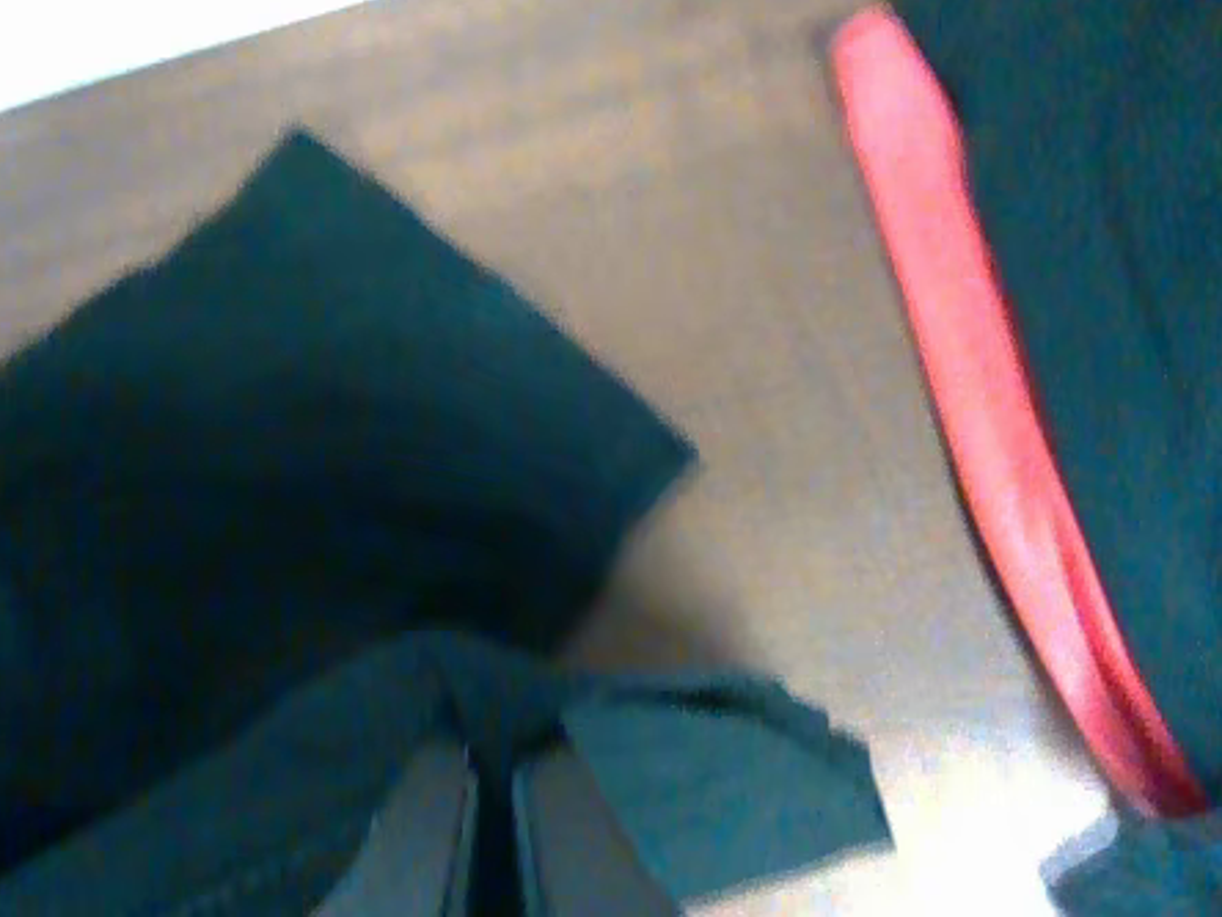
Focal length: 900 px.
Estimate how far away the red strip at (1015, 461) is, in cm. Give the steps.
True span ≈ 34.5 cm
Opposite edges: (853, 17), (1142, 806)
Span in the image = √((1142 - 853)² + (806 - 17)²) = 840 px
Distance from the camera = focal length · true span / span in the image = 900 · 34.5 / 840 = 37.0 cm
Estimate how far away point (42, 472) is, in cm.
45.0
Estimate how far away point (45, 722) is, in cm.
41.3
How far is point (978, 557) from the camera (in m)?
0.35
